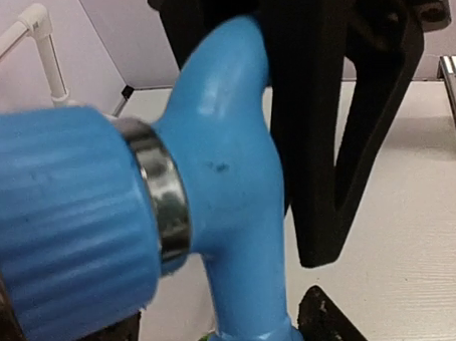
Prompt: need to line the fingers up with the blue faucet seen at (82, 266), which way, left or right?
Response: Left

